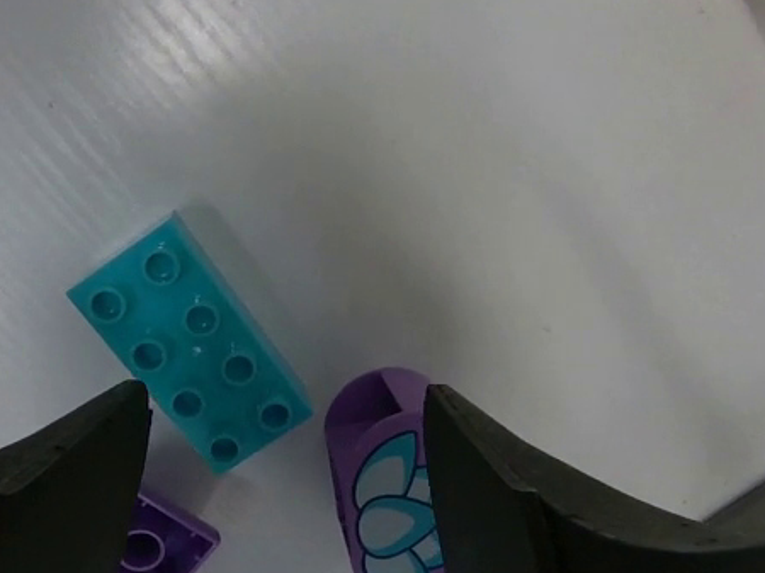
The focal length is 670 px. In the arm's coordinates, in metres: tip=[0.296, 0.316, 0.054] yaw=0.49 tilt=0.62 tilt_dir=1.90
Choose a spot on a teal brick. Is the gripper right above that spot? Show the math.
Teal brick: at (189, 339)
Spot straight below the gripper: (276, 362)
Error right in the picture ≈ -0.021 m
Error up in the picture ≈ 0.007 m
Picture right, in the arm's axes = (cos(yaw), sin(yaw)) = (cos(0.49), sin(0.49)) = (0.882, 0.471)
Picture up, in the arm's axes = (-sin(yaw), cos(yaw)) = (-0.471, 0.882)
Move = error right * picture right + error up * picture up = -0.021 * (0.882, 0.471) + 0.007 * (-0.471, 0.882) = (-0.022, -0.004) m
New position = tip + move = (0.296, 0.316) + (-0.022, -0.004) = (0.274, 0.312) m
Distance to move = sqrt((-0.022)^2 + (-0.004)^2) = 0.022 m
Lined up (within 0.02 m)? 0.022 >= 0.02, so no
